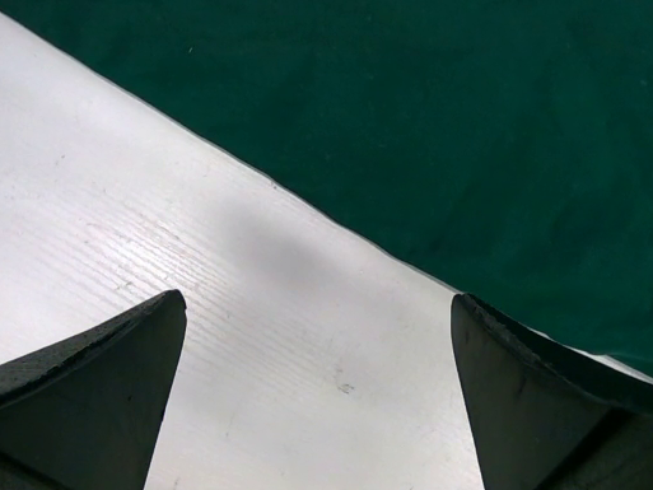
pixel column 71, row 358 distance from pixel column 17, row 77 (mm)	233
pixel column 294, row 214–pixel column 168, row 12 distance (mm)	126
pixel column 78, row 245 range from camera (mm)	278
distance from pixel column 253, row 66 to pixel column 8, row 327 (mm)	198
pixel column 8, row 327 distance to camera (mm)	279
